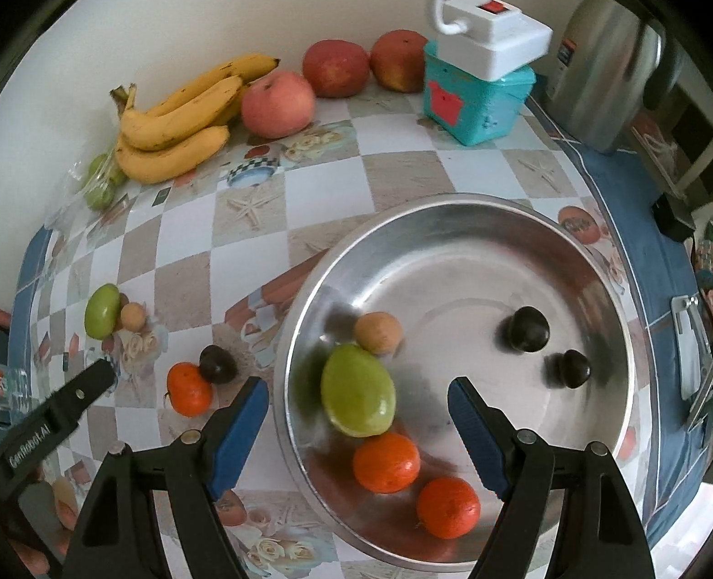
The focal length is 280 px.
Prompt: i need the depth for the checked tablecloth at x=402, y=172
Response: About 20.8 cm

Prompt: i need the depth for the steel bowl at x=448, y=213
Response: About 16.4 cm

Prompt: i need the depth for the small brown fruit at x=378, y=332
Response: About 14.9 cm

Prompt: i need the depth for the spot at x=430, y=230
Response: About 17.0 cm

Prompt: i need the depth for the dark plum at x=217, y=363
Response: About 15.3 cm

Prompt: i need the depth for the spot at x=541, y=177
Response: About 20.0 cm

